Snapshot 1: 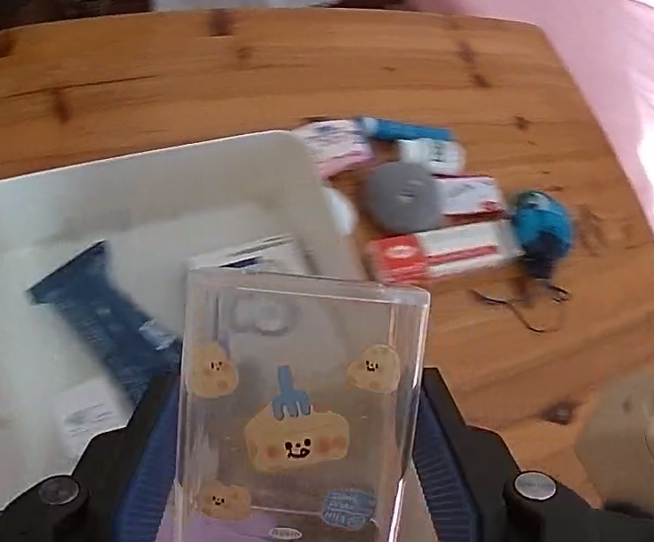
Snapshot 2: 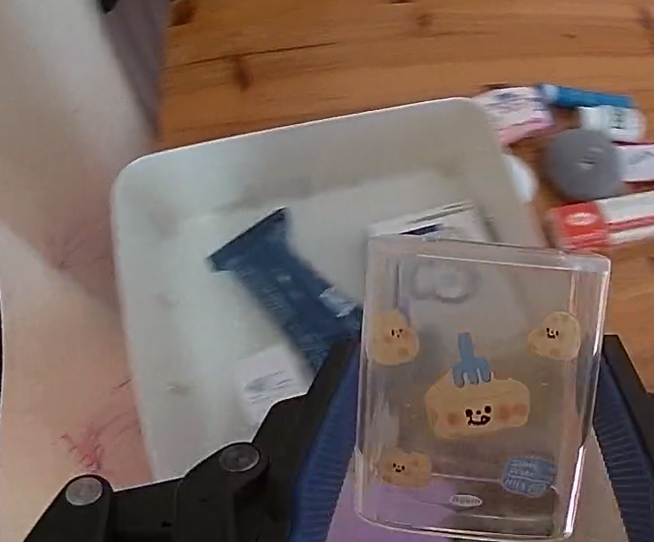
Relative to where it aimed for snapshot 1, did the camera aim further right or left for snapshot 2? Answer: left
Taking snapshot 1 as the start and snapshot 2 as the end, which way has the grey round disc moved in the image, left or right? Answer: right
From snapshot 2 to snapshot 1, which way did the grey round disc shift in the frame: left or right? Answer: left
